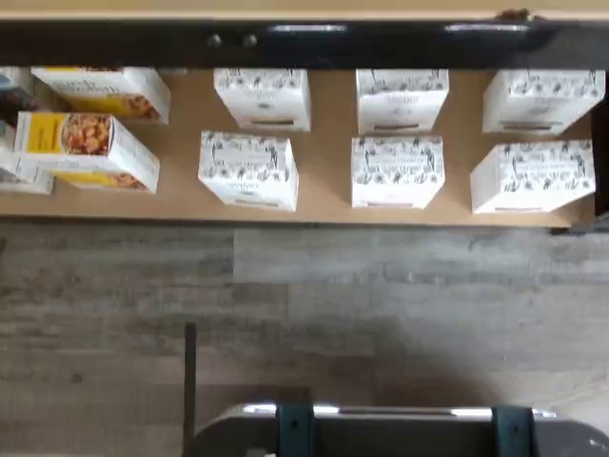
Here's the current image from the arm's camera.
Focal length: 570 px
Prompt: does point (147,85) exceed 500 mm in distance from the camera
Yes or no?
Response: yes

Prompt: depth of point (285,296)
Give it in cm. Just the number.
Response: 100.4

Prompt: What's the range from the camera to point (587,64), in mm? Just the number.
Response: 345

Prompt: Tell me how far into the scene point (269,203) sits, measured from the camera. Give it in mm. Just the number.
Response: 897

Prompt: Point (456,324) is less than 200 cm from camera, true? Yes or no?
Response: yes

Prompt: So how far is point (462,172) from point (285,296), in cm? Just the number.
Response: 36.5

